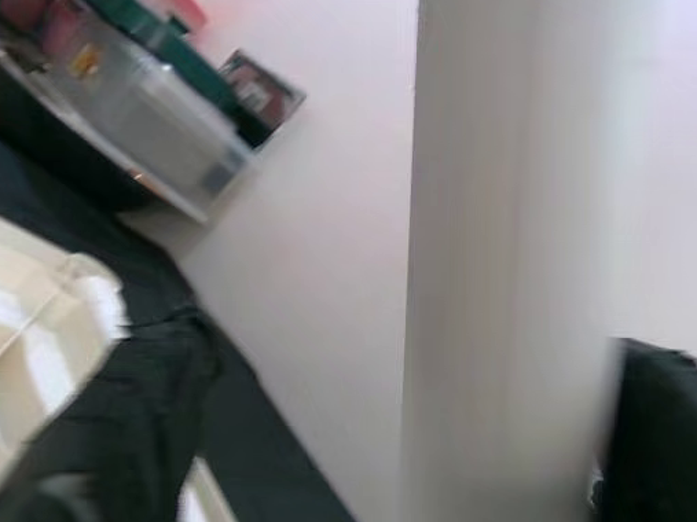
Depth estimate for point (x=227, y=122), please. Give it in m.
0.951
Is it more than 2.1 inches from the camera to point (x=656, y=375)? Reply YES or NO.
YES
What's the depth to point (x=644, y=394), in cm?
7.2
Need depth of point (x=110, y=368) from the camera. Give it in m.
0.076
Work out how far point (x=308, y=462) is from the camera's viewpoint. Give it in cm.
69.7
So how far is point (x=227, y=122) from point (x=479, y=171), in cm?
93.5
